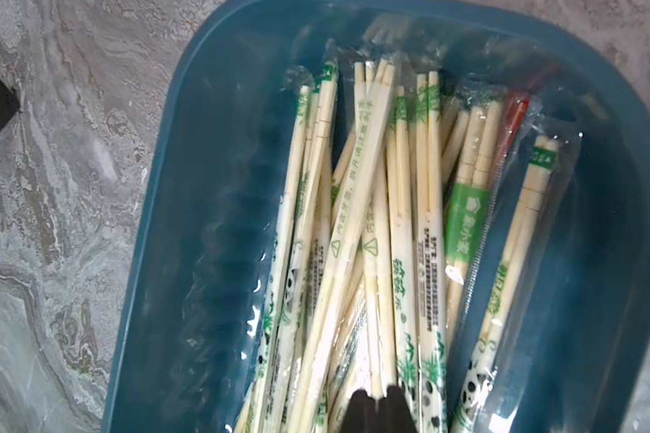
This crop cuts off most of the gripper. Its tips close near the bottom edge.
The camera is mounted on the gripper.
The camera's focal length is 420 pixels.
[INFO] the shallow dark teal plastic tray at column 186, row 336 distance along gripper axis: 7.3 cm
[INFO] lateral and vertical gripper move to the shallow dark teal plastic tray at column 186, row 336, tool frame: left 8.8 cm and down 5.5 cm
